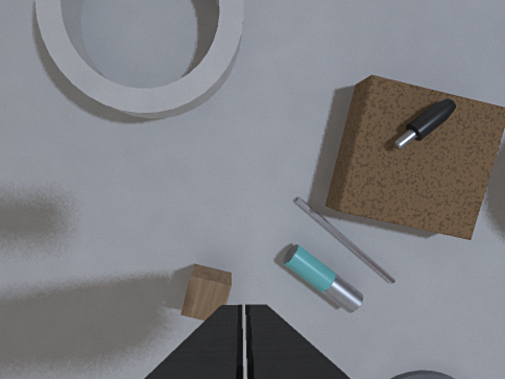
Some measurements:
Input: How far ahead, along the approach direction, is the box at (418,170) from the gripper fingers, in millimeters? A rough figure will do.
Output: 62
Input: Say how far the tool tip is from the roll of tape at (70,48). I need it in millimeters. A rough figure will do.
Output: 151
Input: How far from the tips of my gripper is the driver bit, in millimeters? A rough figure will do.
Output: 103
